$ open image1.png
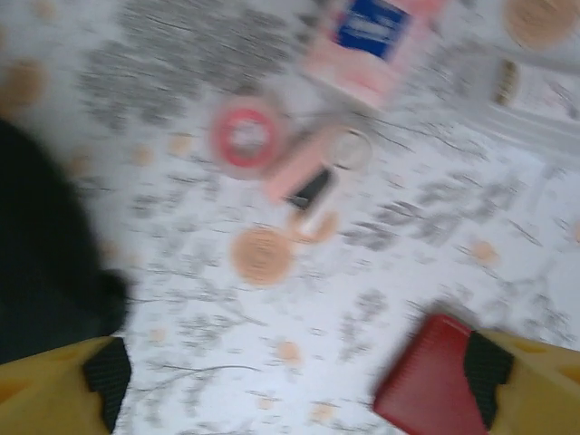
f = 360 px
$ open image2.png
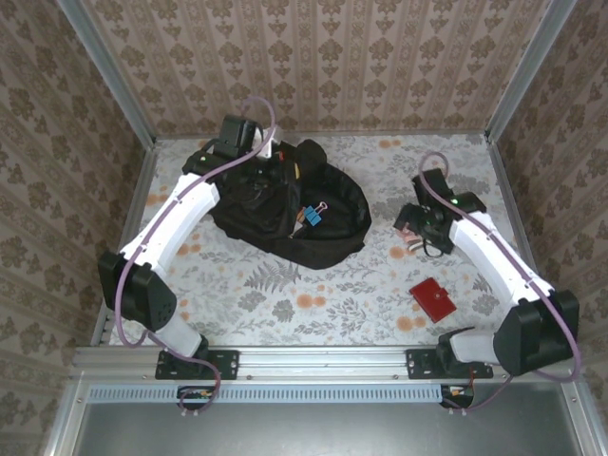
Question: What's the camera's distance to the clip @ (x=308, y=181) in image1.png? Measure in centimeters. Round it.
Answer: Approx. 20 centimetres

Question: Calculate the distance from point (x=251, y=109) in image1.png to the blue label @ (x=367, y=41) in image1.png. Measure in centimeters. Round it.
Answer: Approx. 8 centimetres

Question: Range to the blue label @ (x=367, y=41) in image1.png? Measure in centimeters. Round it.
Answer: Approx. 18 centimetres

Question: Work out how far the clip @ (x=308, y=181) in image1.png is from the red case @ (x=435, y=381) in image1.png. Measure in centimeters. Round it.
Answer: Approx. 14 centimetres

